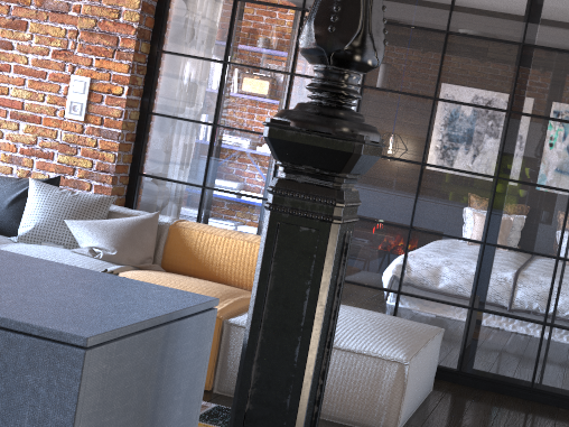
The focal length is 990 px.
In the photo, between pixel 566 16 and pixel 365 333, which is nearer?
pixel 365 333

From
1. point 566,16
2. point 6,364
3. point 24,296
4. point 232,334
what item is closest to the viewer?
point 6,364

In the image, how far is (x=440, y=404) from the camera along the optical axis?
5054 millimetres

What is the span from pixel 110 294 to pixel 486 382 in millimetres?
3750

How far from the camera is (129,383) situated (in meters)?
1.94

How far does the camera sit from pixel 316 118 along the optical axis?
188 centimetres

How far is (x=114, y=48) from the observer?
594 centimetres

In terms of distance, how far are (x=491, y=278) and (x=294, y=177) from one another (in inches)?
148

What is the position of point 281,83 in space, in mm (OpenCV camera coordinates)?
(-13, -758, 5846)

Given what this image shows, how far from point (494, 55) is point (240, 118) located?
5.03 feet

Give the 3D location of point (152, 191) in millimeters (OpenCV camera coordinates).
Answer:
(-788, -134, 6116)

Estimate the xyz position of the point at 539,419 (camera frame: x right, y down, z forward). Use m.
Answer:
(1.32, 1.07, 5.05)

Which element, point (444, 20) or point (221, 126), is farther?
point (221, 126)

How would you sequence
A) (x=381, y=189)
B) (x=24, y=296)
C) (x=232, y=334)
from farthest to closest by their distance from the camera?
(x=381, y=189) → (x=232, y=334) → (x=24, y=296)

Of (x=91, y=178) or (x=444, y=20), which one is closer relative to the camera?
(x=444, y=20)

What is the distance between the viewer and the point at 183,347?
7.12 feet

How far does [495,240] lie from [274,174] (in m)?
1.35

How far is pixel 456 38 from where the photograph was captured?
18.1 ft

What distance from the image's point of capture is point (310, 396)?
1.95 meters

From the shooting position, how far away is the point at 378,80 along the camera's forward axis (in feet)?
18.6

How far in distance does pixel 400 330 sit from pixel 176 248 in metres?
1.35

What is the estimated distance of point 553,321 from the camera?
5.40m

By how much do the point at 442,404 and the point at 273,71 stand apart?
2.16m
